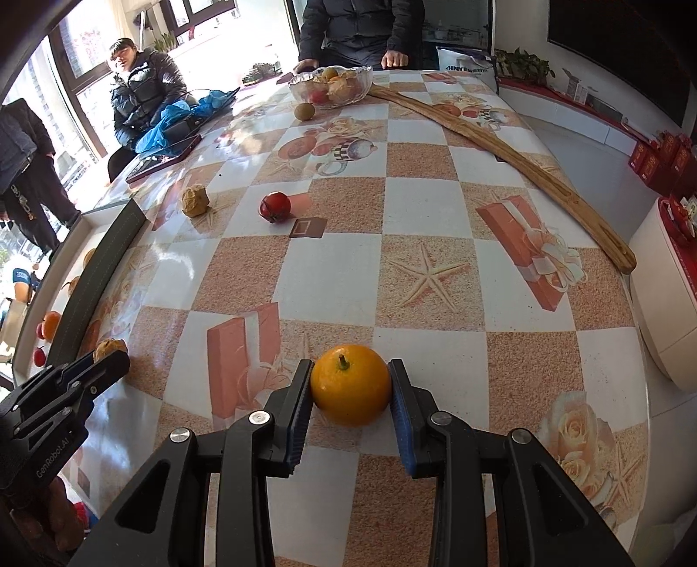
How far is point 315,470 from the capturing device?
108 mm

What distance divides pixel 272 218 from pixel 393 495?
187 mm

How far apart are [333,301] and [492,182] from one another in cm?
16.8

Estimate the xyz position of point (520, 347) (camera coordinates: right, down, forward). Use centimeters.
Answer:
(9.2, 2.7, 12.4)

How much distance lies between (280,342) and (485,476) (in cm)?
12.8

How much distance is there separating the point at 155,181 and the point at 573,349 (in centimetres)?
50.1

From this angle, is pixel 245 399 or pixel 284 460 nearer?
pixel 284 460

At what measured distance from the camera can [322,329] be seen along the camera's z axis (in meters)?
0.14

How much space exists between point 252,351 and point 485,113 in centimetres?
38.0

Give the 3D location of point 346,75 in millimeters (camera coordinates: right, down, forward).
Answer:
(-6, -340, 307)

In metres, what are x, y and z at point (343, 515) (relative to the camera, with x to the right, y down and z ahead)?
(-0.003, 0.101, 0.095)

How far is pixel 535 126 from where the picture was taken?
3.989 feet

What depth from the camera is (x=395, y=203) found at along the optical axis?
188 millimetres

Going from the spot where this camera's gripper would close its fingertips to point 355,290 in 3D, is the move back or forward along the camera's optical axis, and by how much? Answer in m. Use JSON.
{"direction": "forward", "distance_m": 0.026}

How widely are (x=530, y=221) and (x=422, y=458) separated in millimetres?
186

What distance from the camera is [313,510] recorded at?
9.7 centimetres

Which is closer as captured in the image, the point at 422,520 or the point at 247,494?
the point at 247,494

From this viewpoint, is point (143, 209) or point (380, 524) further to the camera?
point (143, 209)

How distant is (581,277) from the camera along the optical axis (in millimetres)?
135

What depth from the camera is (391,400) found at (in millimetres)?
99

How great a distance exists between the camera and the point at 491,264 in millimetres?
152

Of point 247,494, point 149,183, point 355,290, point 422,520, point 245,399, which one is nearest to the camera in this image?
point 247,494

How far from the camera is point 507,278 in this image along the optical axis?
14.5 cm

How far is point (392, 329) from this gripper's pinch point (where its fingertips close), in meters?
0.03

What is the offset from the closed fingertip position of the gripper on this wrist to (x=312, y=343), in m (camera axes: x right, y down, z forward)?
(-0.022, -0.012, 0.013)

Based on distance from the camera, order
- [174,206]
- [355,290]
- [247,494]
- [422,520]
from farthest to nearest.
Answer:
[174,206]
[355,290]
[422,520]
[247,494]

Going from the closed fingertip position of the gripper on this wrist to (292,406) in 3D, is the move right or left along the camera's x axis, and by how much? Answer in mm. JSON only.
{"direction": "left", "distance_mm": 20}
